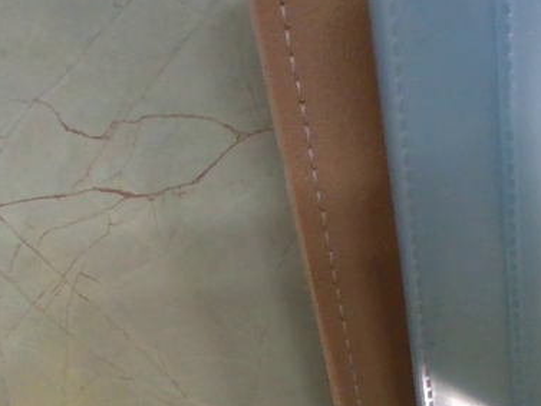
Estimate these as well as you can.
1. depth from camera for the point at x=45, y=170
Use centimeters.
Close to 8.1cm.
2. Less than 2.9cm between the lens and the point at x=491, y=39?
No.
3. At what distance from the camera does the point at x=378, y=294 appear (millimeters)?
About 83mm.
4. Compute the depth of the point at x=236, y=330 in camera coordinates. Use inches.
3.5in from the camera.
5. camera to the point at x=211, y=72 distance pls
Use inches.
Depth: 3.1in.
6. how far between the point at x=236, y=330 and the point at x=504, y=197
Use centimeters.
About 4.5cm, straight-line.
